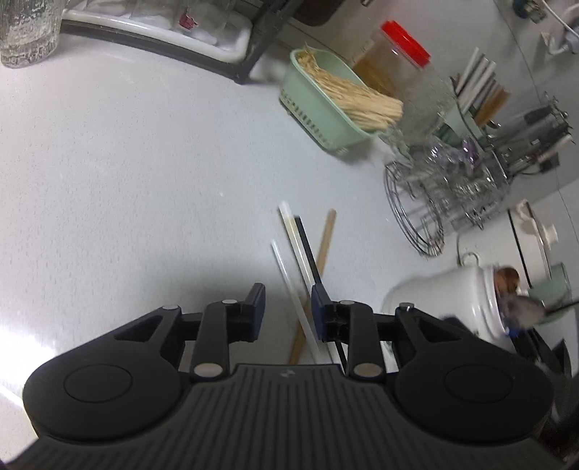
From where the picture was taken, the jar seen at column 442, row 300 is about 21 centimetres away.
Looking at the point at column 307, row 218 and the point at column 453, row 101, the one further back is the point at column 453, row 101.
Checking the point at column 220, row 367 against the point at column 393, row 154, the one with less depth is the point at column 220, row 367.
From the lens, the point at column 127, row 259 is about 15 centimetres away.
The point at column 481, row 272 sits 20 centimetres from the camera.
The photo places the point at column 174, row 264 at a depth of 17 centimetres.
